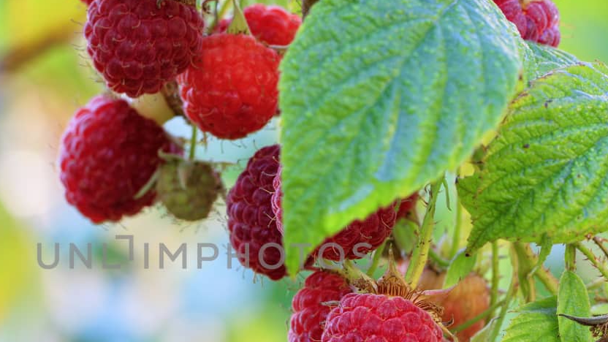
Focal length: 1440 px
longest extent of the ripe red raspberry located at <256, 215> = 0.02 meters
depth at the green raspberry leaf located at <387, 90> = 0.20 meters
